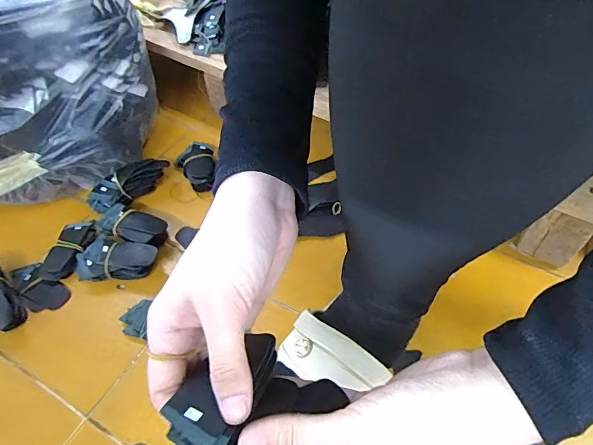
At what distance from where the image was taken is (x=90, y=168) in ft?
1.884

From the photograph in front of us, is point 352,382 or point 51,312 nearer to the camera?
point 352,382

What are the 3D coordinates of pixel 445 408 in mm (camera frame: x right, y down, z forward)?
(65, 81, 180)

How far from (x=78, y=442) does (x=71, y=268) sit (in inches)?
7.95

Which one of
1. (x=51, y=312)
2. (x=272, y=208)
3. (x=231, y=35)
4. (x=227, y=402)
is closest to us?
(x=227, y=402)

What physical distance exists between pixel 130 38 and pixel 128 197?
0.697 ft

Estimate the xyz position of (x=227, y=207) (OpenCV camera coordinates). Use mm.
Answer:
(-37, -8, 228)

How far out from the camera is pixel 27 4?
48.7cm

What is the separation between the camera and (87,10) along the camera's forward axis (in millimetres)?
512

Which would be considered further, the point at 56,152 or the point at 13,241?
the point at 13,241

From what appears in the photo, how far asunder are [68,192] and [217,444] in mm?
522

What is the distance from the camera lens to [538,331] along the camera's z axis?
0.187 metres

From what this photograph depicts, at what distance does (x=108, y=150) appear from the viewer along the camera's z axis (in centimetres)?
56.8

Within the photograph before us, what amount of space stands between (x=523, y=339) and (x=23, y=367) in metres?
0.491

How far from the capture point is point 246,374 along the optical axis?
20.7cm

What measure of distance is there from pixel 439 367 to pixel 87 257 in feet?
1.445

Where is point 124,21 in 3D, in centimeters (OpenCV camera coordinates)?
(-22.4, -26.3, 55.2)

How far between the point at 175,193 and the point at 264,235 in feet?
1.379

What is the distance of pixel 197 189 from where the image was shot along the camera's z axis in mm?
604

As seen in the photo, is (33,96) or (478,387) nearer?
(478,387)

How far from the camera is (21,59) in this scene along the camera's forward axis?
0.495 m

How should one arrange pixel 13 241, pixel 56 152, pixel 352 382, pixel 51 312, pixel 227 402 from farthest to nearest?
pixel 13 241, pixel 56 152, pixel 51 312, pixel 352 382, pixel 227 402

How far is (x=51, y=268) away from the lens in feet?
1.699
